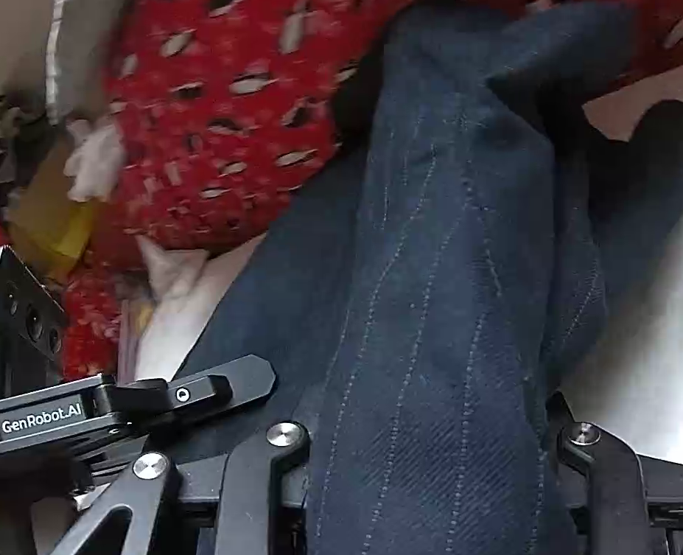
How much extra distance from the camera does the spot at <286, 161> have compared with the spot at <358, 40>?
=> 0.158 m
what depth is the spot at <70, 105> at
=> 0.440 m
How much farther off is the spot at <213, 205> than the spot at <239, 15>?
=> 0.281 m
Is the spot at <633, 334> or the spot at <100, 136> the nearer one?
=> the spot at <633, 334>
